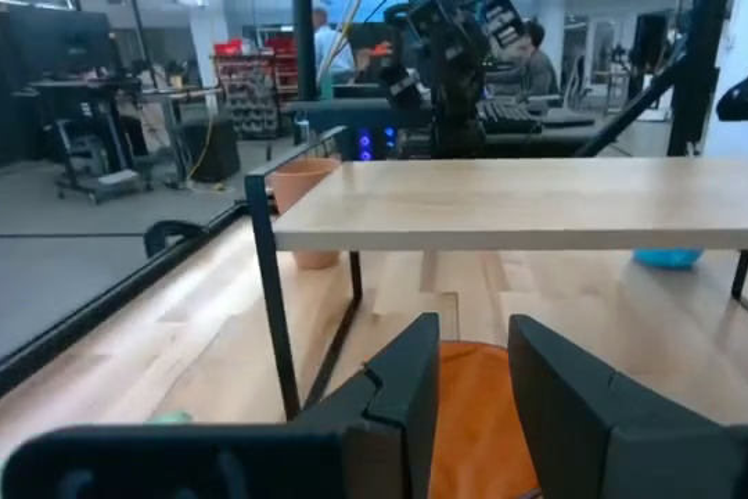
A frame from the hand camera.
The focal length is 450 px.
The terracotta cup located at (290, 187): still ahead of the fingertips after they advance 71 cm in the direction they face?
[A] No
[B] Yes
A
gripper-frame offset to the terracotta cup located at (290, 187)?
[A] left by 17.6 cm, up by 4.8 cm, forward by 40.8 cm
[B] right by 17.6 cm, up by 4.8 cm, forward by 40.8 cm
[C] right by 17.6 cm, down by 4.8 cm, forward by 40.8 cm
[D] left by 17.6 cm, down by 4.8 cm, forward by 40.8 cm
D
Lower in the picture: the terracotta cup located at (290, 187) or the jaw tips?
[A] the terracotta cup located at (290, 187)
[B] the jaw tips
B
